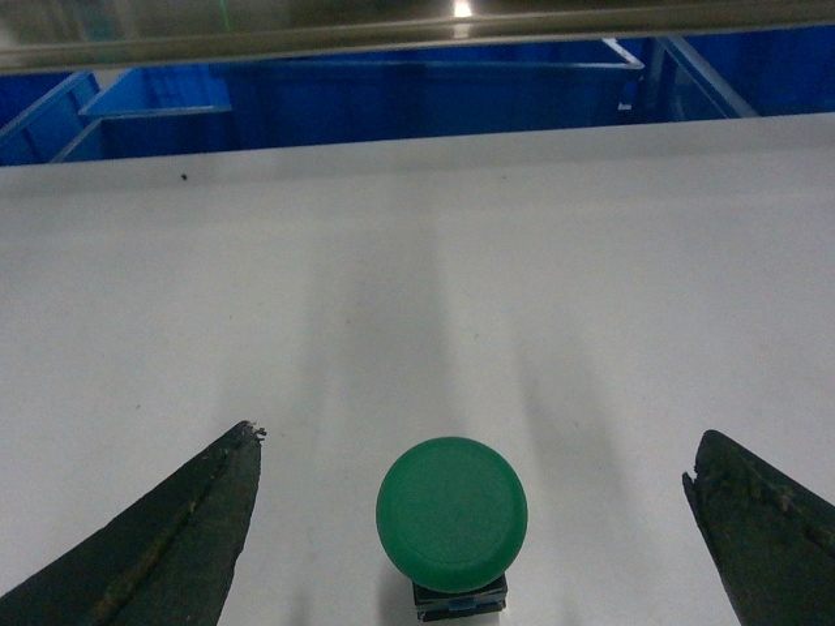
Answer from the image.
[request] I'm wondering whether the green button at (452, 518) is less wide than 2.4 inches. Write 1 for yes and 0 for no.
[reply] 1
